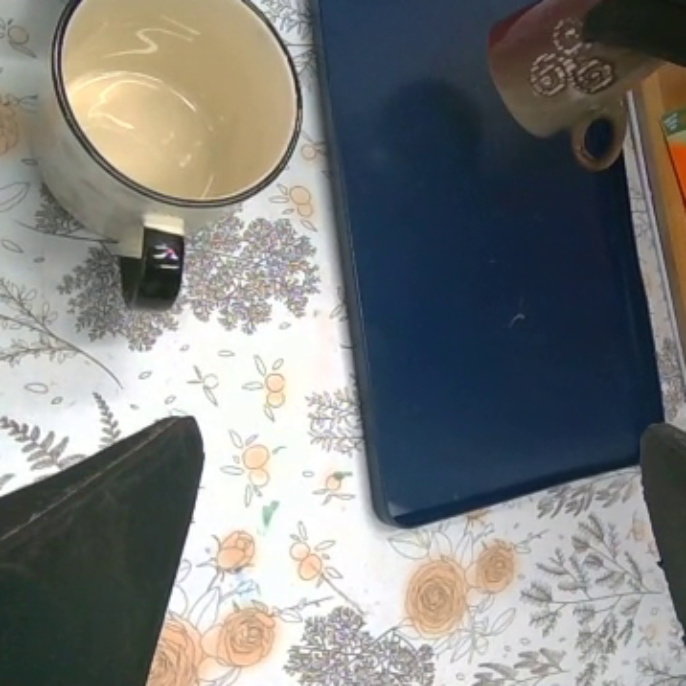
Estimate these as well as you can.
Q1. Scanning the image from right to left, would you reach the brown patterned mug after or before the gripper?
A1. before

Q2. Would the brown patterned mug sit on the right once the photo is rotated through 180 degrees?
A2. no

